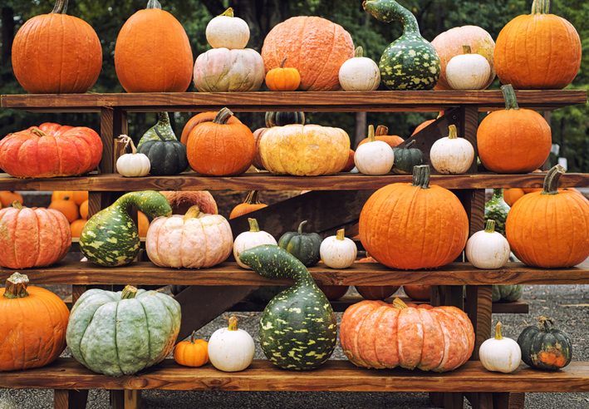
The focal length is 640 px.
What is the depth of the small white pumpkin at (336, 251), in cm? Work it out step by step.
Edge pixels: (339, 229), (339, 269)
True size ≈ 21.9 cm
Apparent size = 269 − 229 = 40 px
Distance from the camera = focal length × true size / apparent size = 640 × 21.9 / 40 = 350.4 cm
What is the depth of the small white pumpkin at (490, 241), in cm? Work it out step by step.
Edge pixels: (488, 219), (488, 269)
True size ≈ 26.8 cm
Apparent size = 269 − 219 = 50 px
Distance from the camera = focal length × true size / apparent size = 640 × 26.8 / 50 = 343.0 cm
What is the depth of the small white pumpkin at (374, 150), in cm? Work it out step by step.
Edge pixels: (372, 124), (372, 175)
True size ≈ 28.9 cm
Apparent size = 175 − 124 = 51 px
Distance from the camera = focal length × true size / apparent size = 640 × 28.9 / 51 = 362.7 cm
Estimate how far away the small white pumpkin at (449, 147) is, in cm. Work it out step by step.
Edge pixels: (452, 124), (452, 174)
True size ≈ 28.0 cm
Apparent size = 174 − 124 = 50 px
Distance from the camera = focal length × true size / apparent size = 640 × 28.0 / 50 = 358.4 cm
